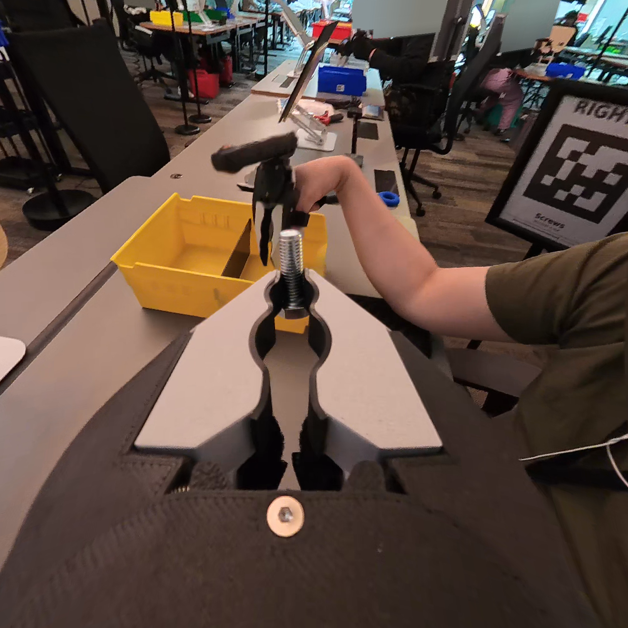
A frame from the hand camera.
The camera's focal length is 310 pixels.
lens-to-long grey tabletop seen at (58, 314) distance (cm) ... 45.2
the surface at (573, 187) z-depth (cm) ... 65.8
more distant of the framed marker sign seen at (582, 171) / the steel bolt seen at (291, 259) ... framed marker sign
farther-by the black office chair seen at (86, 107) vs the yellow divided bin seen at (182, 283) (cm) ... 37.4
depth reading for the surface at (198, 160) (cm) ... 96.7
the surface at (110, 479) / the long grey tabletop seen at (58, 314) distance (cm) ... 53.0
the surface at (379, 431) or the surface at (83, 331) in front ... surface at (379, 431)
